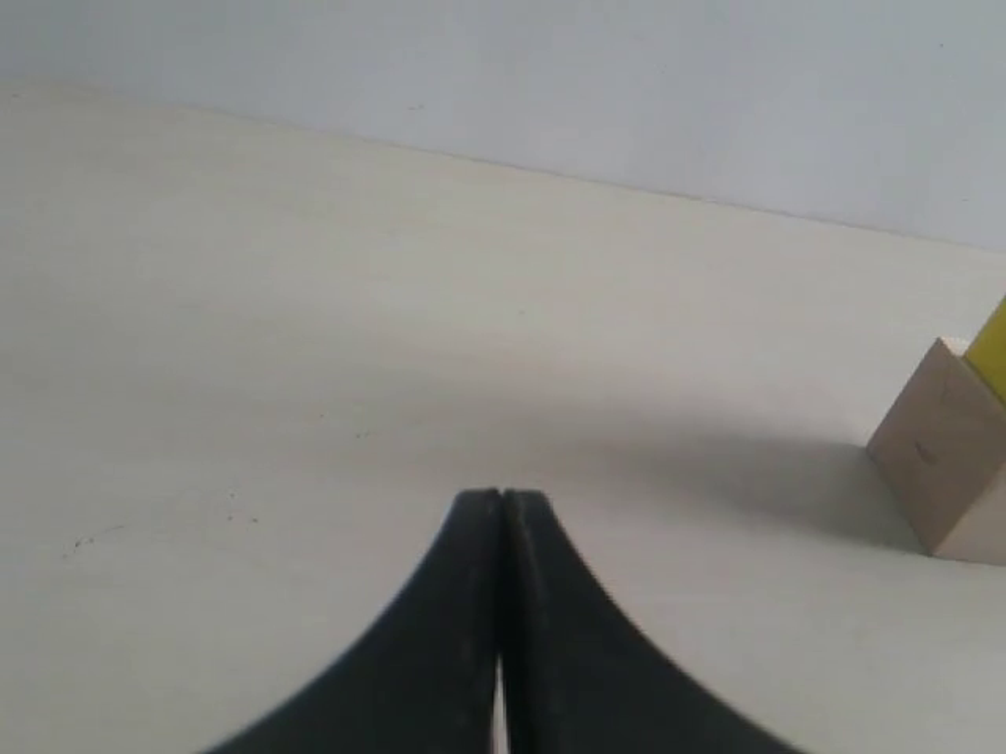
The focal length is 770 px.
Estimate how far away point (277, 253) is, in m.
0.488
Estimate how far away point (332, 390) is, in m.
0.395
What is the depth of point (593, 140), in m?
0.655
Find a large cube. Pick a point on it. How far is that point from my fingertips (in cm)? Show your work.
Where the fingertips would meet: pixel (510, 547), depth: about 12.0 cm
Large cube: pixel (950, 457), depth: about 37.9 cm
Ahead = object depth - fingertip depth = 37.9 - 12.0 = 25.9 cm
Right of the fingertips: about 21.7 cm
Down from the fingertips: about 2.4 cm
Total distance = sqrt(ahead^2 + right^2 + down^2) = sqrt(25.9^2 + 21.7^2 + 2.4^2) = 33.9 cm
